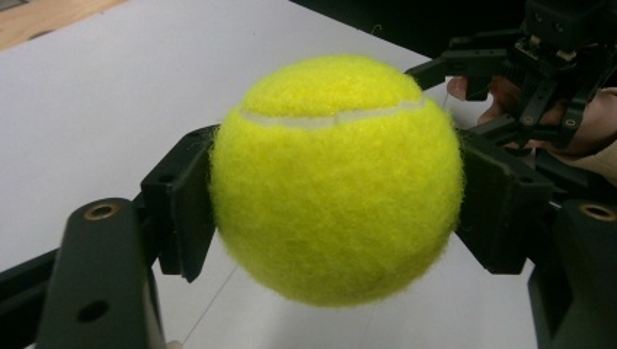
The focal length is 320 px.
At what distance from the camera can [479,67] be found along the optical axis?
26.7cm

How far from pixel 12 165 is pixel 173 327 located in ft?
0.548

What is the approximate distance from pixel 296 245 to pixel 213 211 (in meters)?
0.034

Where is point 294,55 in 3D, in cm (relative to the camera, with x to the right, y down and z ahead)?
(-1.6, -14.3, 38.0)

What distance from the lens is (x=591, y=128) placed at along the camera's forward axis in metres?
0.257

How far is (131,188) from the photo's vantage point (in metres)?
0.228

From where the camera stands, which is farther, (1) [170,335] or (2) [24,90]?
(2) [24,90]

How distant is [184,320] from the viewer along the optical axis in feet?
0.600

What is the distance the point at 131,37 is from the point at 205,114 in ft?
0.476

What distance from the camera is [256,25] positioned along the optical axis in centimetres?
40.8

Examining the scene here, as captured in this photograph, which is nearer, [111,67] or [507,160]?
[507,160]

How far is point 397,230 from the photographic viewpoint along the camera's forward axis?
67mm

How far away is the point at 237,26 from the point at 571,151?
0.388 metres

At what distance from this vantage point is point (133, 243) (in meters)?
0.063

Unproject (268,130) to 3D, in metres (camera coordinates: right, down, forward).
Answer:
(-0.008, -0.009, 0.067)

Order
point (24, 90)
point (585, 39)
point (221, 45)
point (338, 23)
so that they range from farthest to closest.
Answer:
point (338, 23), point (221, 45), point (24, 90), point (585, 39)

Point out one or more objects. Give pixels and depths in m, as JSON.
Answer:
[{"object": "fuzzy yellow-green tennis ball", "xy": [336, 178], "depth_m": 0.063}]

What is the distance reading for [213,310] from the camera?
18.9cm
